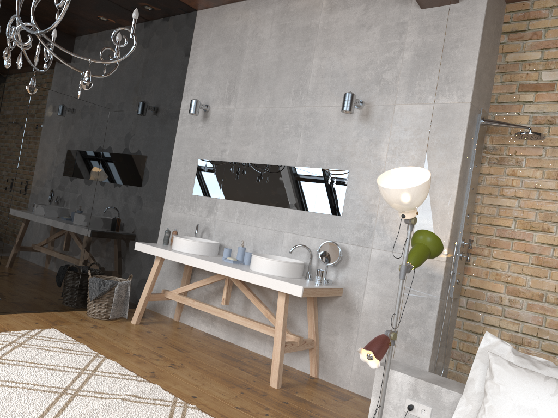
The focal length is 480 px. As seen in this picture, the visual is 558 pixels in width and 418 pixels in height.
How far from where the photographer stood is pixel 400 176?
251 cm

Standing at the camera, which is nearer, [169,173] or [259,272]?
[259,272]

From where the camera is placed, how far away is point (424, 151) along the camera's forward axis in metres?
3.56

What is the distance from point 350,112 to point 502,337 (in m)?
2.04

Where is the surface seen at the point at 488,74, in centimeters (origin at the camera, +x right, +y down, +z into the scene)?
(118, -76, 271)

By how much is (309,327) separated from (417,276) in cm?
135

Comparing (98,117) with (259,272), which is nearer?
(259,272)

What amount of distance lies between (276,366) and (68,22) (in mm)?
3471

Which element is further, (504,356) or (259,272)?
(259,272)

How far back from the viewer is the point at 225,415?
2.87 m

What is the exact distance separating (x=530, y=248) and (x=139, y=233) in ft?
12.7

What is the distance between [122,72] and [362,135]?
251 cm

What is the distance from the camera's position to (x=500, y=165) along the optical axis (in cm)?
261

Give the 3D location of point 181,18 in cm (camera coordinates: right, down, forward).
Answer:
(-106, -208, 525)

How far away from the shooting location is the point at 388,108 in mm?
3784

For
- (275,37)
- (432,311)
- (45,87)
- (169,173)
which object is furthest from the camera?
(169,173)

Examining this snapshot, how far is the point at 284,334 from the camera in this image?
357cm

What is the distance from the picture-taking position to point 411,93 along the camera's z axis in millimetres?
3676

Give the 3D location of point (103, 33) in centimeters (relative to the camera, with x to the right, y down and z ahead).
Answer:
(-166, -167, 459)

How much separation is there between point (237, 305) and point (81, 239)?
1.63 m

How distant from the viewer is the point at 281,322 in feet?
11.7

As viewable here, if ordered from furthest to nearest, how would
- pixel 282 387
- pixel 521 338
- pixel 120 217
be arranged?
pixel 120 217
pixel 282 387
pixel 521 338

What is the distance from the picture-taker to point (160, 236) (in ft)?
17.5
